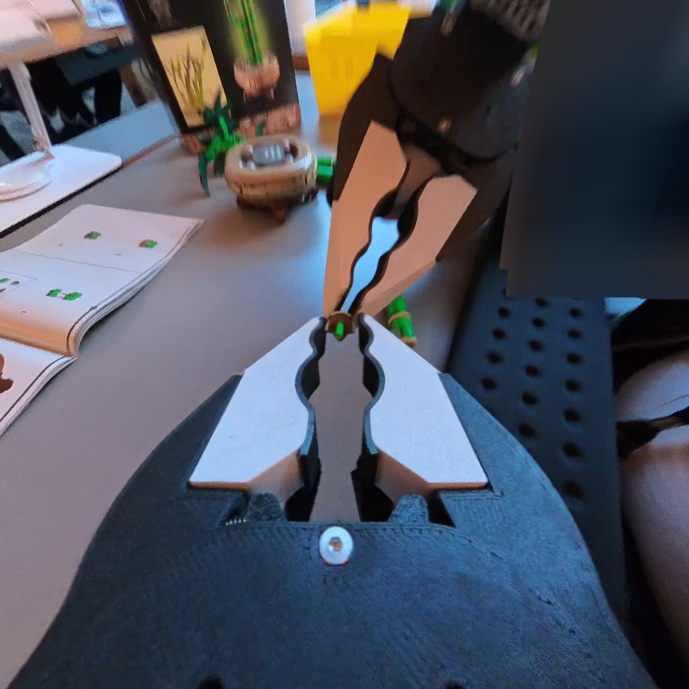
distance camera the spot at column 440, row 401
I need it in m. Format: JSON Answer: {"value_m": 0.085}
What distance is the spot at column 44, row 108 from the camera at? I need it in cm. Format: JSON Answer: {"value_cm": 127.6}
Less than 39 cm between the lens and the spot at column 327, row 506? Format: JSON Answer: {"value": true}
